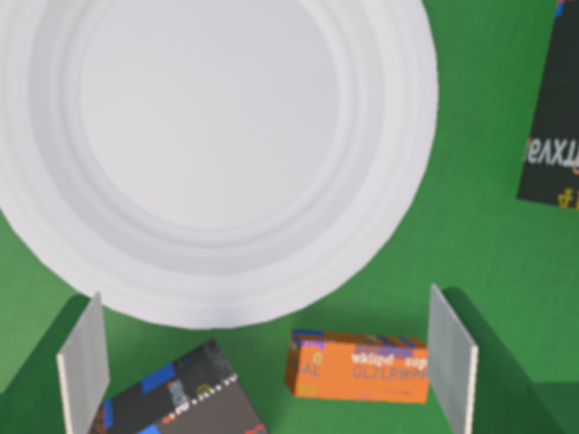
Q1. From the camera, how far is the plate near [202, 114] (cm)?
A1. 34.9 cm.

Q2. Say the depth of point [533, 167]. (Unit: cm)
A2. 39.7 cm.

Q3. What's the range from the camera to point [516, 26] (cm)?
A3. 39.6 cm.

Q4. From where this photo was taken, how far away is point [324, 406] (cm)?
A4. 39.3 cm.

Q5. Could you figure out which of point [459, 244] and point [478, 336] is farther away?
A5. Point [459, 244].

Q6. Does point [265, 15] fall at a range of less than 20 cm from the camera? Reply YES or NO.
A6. NO.

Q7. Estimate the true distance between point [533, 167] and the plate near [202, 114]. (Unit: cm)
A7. 19.0 cm.

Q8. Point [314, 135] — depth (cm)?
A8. 36.7 cm.

